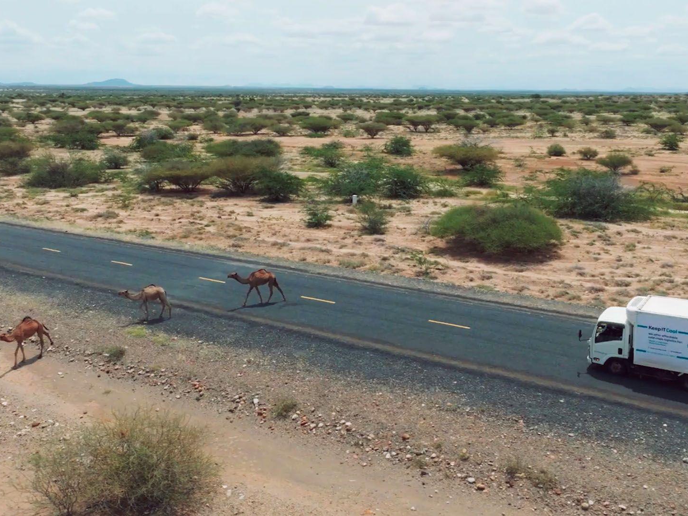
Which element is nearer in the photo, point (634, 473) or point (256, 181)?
point (634, 473)

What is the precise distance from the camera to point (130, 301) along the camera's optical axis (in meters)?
21.2

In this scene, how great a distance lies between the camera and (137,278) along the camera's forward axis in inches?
939

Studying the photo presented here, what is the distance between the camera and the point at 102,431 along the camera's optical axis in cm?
1218

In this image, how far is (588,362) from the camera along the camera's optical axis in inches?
615

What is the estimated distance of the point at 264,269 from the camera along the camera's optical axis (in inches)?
904

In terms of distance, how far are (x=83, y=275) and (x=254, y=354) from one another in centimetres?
1061

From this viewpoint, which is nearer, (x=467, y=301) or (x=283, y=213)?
(x=467, y=301)

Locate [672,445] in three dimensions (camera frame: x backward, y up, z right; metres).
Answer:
(-11.93, -3.45, 6.06)

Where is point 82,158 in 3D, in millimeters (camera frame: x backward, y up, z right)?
(-57071, 8366, -21879)

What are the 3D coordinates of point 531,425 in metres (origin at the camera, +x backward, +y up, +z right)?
(-12.78, -3.28, 3.65)

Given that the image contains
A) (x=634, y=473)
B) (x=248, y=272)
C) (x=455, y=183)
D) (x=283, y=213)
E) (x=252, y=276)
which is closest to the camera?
(x=634, y=473)

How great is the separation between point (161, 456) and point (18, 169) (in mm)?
52333

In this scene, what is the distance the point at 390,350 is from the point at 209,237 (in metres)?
17.6

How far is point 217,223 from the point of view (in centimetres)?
3570

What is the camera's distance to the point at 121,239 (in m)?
31.2

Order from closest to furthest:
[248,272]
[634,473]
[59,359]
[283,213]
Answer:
1. [634,473]
2. [59,359]
3. [248,272]
4. [283,213]

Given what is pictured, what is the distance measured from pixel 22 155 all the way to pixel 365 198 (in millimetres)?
34904

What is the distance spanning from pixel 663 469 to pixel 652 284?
13.4 meters

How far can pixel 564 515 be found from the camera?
10347 millimetres

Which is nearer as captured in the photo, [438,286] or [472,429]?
[472,429]

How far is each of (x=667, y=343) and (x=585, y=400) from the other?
2203 millimetres

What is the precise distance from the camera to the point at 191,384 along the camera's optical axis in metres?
15.4
